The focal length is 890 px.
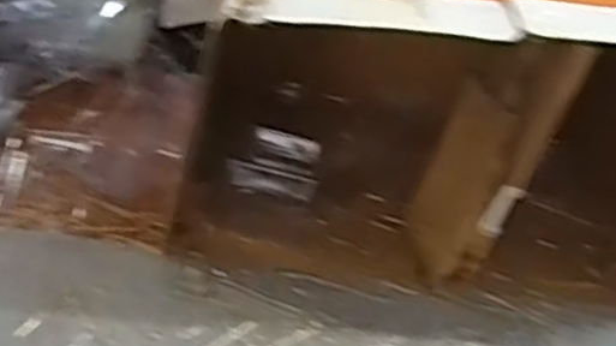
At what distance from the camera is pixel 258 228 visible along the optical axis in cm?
63.0

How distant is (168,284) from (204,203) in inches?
3.23

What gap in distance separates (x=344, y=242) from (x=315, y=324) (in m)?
0.084

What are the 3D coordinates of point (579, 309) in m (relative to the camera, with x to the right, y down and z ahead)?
(0.180, 0.090, 0.624)

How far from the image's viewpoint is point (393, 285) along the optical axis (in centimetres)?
61.1

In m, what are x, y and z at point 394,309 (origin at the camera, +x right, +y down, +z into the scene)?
(0.055, 0.088, 0.594)

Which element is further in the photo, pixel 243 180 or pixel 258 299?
pixel 243 180

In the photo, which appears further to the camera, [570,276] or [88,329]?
[570,276]

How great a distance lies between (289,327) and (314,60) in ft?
0.812

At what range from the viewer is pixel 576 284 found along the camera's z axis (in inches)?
25.41

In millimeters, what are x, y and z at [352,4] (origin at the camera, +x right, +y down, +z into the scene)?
(24, -93, 491)

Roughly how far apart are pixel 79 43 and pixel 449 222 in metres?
0.335

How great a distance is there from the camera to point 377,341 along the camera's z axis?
1.866 feet

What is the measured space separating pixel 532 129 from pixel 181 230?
236 mm

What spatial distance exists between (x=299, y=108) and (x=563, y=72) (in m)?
0.263

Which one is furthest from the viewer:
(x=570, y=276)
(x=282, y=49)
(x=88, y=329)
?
(x=282, y=49)

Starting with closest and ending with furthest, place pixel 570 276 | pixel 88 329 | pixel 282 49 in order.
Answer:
pixel 88 329 → pixel 570 276 → pixel 282 49

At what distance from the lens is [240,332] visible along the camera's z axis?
1.821 ft

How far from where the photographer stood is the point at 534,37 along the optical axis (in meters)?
0.508

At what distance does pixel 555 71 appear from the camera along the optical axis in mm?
516

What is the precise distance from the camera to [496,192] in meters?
0.567

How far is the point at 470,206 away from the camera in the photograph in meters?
0.578
